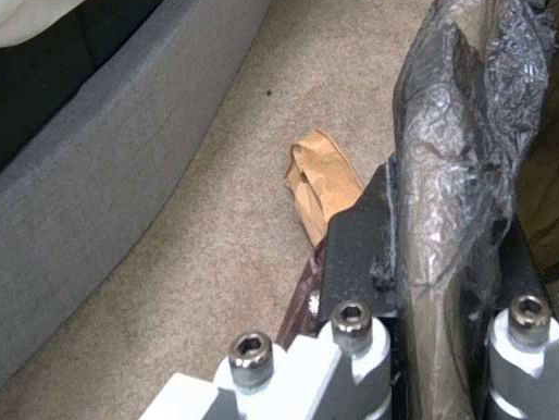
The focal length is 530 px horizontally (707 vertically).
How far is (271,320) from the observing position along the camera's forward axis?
0.70 meters

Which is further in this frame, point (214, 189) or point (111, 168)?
point (214, 189)

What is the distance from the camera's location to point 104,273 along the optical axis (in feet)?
2.49

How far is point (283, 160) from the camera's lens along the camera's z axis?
86.6cm

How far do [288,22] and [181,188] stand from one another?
393mm

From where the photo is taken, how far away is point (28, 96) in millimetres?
609

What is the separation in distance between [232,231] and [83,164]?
21.1 centimetres

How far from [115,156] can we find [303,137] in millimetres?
307

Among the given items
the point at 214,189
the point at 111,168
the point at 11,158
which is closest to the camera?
the point at 11,158

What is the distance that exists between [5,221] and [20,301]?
0.278 ft

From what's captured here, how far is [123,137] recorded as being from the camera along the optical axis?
71.8 cm

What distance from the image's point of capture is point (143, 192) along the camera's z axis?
2.559ft

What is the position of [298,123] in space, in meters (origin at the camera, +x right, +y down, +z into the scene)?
(0.035, -0.112, 0.912)

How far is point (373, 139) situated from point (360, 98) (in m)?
0.09

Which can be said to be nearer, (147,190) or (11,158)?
(11,158)

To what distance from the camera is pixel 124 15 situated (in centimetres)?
71.9

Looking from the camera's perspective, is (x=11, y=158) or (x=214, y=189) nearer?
(x=11, y=158)

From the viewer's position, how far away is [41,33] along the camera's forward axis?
0.60 m

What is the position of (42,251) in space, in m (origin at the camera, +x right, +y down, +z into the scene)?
(-0.266, 0.034, 0.666)

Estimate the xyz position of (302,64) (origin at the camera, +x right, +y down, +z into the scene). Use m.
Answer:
(0.047, -0.207, 1.002)

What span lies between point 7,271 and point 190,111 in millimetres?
317

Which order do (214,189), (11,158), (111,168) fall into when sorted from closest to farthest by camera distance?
(11,158) < (111,168) < (214,189)

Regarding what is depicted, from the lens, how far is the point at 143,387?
67.1 centimetres
